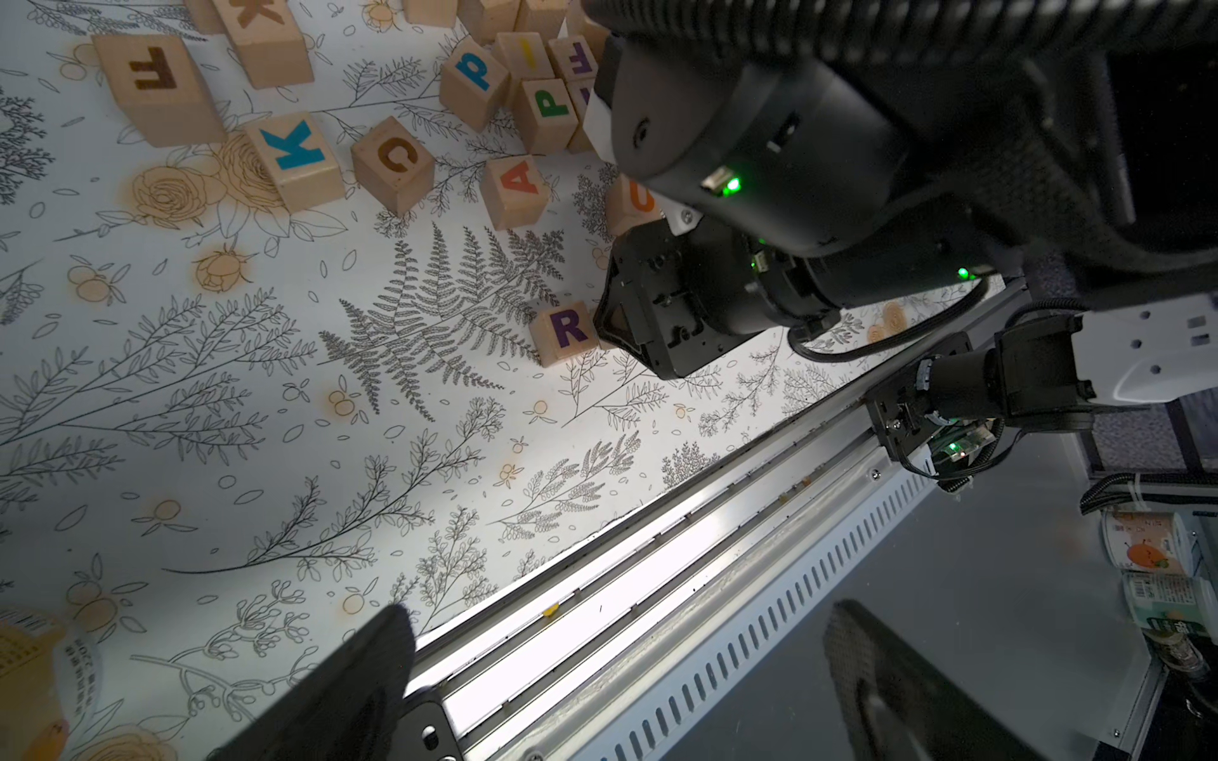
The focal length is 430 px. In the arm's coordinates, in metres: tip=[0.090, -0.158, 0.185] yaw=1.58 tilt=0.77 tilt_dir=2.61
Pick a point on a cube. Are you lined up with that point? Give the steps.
Cube: pixel (514, 188)
Going straight down, the gripper lands at: (480, 520)
Error right in the picture ≈ 0.005 m
Error up in the picture ≈ 0.182 m
Picture right, in the arm's axes = (cos(yaw), sin(yaw)) = (cos(1.58), sin(1.58)) = (-0.009, 1.000)
Picture up, in the arm's axes = (-sin(yaw), cos(yaw)) = (-1.000, -0.009)
Move = error right × picture right + error up × picture up = 0.005 × (-0.009, 1.000) + 0.182 × (-1.000, -0.009) = (-0.182, 0.003) m
New position = tip + move = (0.090, -0.158) + (-0.182, 0.003) = (-0.092, -0.155) m
Length of the move = √((-0.182)² + 0.003²) = 0.182 m
Lined up (within 0.02 m)? 0.182 ≥ 0.02, so no
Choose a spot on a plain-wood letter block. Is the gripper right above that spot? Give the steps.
Plain-wood letter block: pixel (158, 88)
Going straight down, the gripper lands at: (480, 520)
Error right in the picture ≈ -0.151 m
Error up in the picture ≈ 0.184 m
Picture right, in the arm's axes = (cos(yaw), sin(yaw)) = (cos(1.58), sin(1.58)) = (-0.009, 1.000)
Picture up, in the arm's axes = (-sin(yaw), cos(yaw)) = (-1.000, -0.009)
Move = error right × picture right + error up × picture up = -0.151 × (-0.009, 1.000) + 0.184 × (-1.000, -0.009) = (-0.183, -0.153) m
New position = tip + move = (0.090, -0.158) + (-0.183, -0.153) = (-0.093, -0.311) m
Length of the move = √((-0.183)² + (-0.153)²) = 0.239 m
Lined up (within 0.02 m)? 0.239 ≥ 0.02, so no
